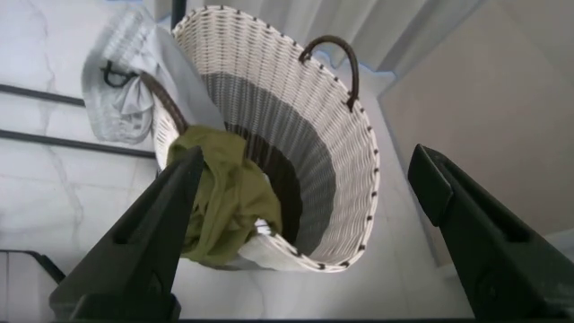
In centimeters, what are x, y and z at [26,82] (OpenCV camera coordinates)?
(-73.7, -22.5, 81.4)

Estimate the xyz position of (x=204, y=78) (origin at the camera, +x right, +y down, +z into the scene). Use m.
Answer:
(-0.185, -0.189, 0.663)

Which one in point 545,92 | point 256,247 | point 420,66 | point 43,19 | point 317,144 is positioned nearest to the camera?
point 256,247

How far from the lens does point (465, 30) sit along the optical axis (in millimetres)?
1019

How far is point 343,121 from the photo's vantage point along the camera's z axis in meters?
0.561

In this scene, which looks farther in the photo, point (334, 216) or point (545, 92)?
point (545, 92)

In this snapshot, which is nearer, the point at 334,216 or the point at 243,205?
the point at 243,205

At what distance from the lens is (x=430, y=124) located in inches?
42.69

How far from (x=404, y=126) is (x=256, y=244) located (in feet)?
3.274

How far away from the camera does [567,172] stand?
27.88 inches

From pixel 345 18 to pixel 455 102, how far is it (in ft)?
1.796

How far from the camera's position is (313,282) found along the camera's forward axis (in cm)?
81.5

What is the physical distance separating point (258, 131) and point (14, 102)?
667mm

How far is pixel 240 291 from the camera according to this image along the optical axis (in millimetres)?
738

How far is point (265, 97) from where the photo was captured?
27.33 inches

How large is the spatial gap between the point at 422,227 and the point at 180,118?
973 mm

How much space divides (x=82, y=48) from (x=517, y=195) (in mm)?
1393

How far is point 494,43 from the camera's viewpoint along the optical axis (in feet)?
3.029

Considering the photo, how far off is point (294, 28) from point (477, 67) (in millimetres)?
712

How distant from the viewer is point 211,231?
0.320m

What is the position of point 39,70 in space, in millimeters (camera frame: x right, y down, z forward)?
(-727, -268, 846)

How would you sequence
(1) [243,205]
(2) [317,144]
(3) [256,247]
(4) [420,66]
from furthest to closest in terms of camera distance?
(4) [420,66]
(2) [317,144]
(3) [256,247]
(1) [243,205]

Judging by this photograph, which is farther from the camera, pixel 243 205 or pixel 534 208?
pixel 534 208
